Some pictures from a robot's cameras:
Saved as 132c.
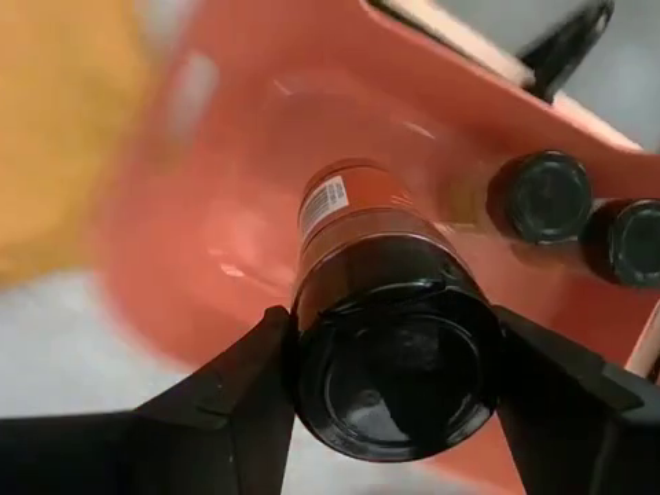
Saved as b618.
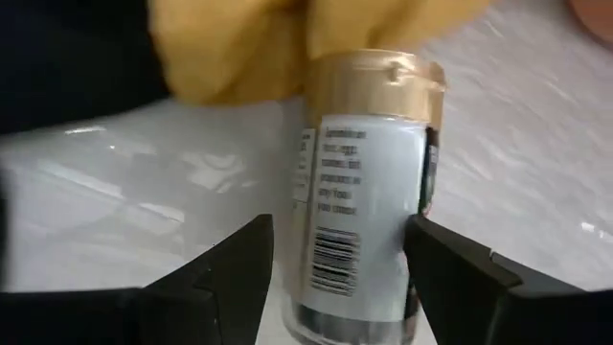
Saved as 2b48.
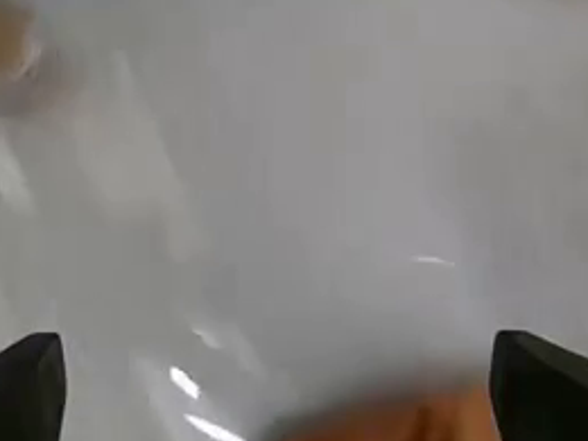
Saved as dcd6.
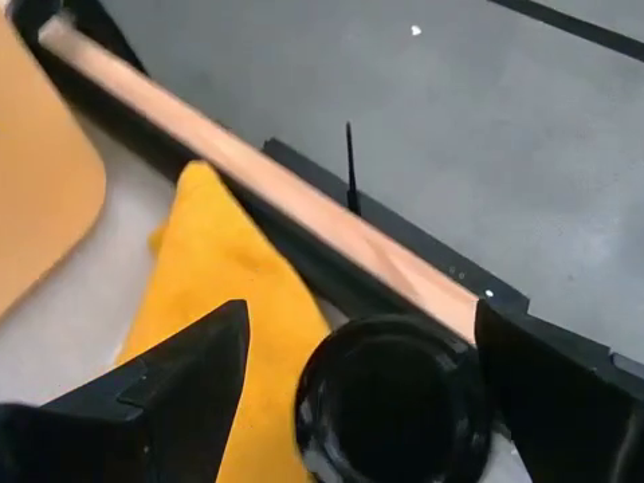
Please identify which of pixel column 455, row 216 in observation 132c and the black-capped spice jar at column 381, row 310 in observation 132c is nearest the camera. the black-capped spice jar at column 381, row 310 in observation 132c
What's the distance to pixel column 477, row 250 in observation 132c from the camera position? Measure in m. 0.308 m
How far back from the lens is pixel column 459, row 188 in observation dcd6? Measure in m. 1.069 m
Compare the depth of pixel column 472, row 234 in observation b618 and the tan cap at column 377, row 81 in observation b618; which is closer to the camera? the tan cap at column 377, row 81 in observation b618
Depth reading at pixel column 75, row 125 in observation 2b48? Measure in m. 0.309 m
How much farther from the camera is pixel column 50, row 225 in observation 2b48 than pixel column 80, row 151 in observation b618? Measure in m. 0.148 m
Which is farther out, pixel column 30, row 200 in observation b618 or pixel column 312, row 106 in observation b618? pixel column 30, row 200 in observation b618
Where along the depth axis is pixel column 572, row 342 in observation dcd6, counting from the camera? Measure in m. 0.079 m
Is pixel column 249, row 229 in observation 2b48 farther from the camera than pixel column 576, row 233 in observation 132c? yes
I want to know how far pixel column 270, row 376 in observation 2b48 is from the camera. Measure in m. 0.332 m
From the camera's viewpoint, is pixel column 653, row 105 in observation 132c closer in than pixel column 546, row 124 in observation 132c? no
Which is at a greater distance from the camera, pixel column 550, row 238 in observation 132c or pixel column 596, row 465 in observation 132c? pixel column 550, row 238 in observation 132c
